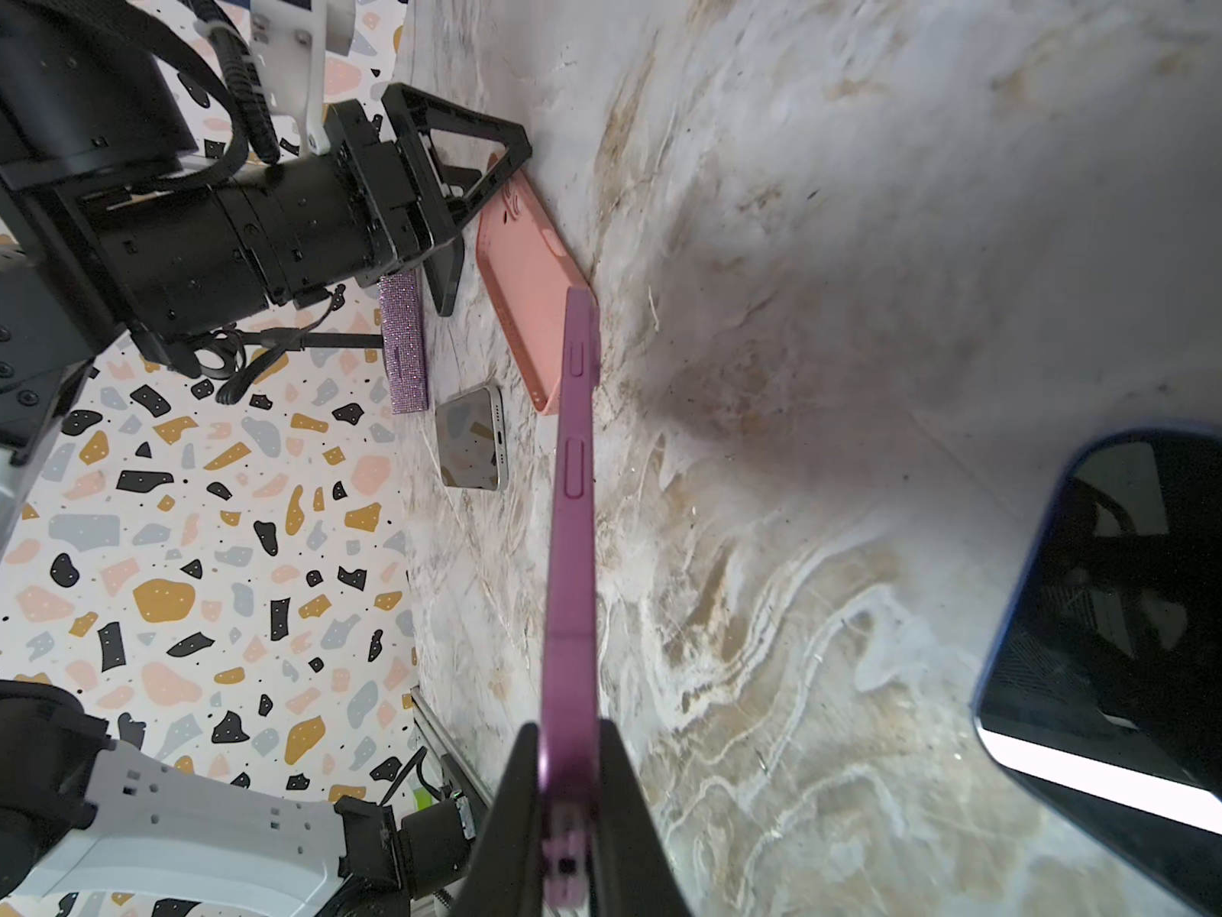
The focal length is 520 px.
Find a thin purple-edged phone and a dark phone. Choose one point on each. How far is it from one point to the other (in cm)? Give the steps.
Thin purple-edged phone: at (571, 516), depth ≈ 8.9 cm
Dark phone: at (1153, 635), depth ≈ 8.4 cm
Gap in the image plane ≈ 9.7 cm
Depth gap = 8.9 − 8.4 = 0.5 cm
Distance = √(gap in the image plane² + depth gap²) = √(9.7² + 0.5²) = 9.7 cm
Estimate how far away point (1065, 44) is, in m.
0.096
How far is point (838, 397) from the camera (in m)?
0.141
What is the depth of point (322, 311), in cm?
79.2
